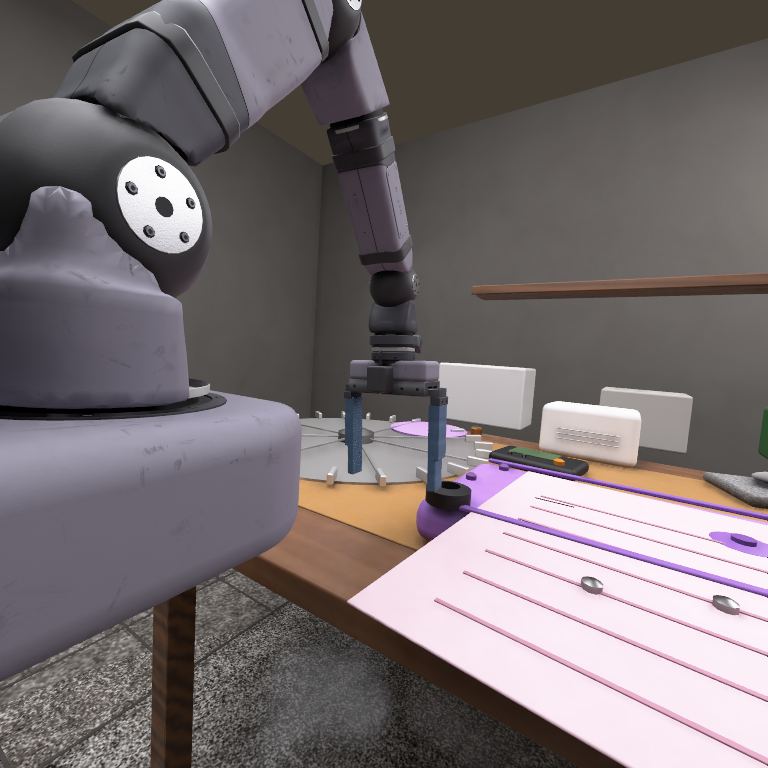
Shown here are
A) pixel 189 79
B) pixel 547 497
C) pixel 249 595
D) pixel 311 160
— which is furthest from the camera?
pixel 311 160

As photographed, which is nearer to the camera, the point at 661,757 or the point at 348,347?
the point at 661,757

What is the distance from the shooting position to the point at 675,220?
2205mm

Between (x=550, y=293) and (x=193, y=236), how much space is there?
1633mm

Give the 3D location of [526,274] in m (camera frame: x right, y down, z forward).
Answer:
(0.989, -0.760, 2.661)

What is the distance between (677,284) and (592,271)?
1.193 meters

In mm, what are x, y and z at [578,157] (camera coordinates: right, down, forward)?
(1250, -1456, 2465)

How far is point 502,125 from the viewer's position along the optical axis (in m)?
2.720

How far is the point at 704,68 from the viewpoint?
211.6 centimetres

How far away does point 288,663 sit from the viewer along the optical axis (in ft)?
4.221

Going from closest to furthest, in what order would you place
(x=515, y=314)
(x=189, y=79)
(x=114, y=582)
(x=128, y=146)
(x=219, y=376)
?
1. (x=114, y=582)
2. (x=128, y=146)
3. (x=189, y=79)
4. (x=515, y=314)
5. (x=219, y=376)

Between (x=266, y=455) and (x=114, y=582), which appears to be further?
(x=266, y=455)

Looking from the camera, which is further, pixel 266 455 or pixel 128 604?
pixel 266 455

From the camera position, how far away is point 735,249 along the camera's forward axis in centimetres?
206.9

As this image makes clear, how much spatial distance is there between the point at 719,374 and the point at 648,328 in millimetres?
427

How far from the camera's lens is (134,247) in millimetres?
188

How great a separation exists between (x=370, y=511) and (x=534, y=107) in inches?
118.65

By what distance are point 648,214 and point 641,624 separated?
2.652 metres

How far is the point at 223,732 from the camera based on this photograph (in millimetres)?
1044

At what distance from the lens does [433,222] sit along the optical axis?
119.39 inches

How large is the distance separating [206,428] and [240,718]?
1.337 meters

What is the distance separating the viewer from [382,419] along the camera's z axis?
3353 millimetres

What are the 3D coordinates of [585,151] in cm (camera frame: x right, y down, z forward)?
(128.3, -148.1, 244.3)
